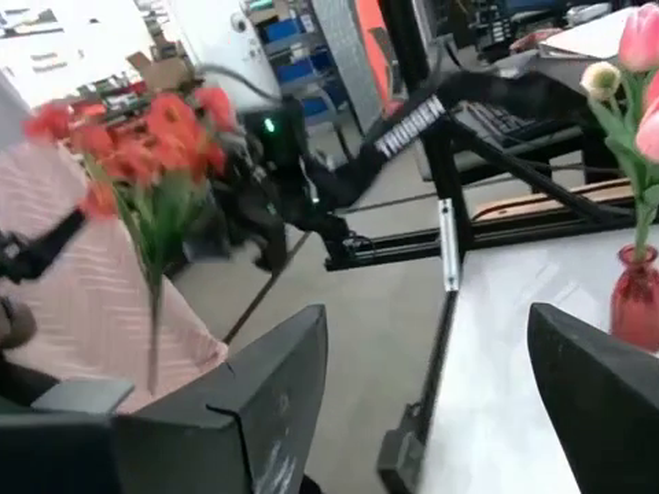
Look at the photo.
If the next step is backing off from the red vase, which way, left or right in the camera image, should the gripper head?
left

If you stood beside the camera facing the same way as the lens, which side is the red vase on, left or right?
right

